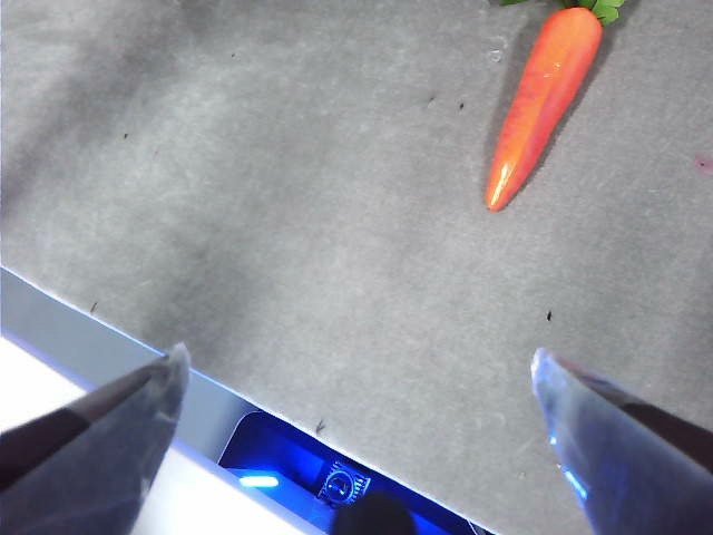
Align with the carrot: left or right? right
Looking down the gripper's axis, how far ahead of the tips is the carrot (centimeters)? 22.3 cm
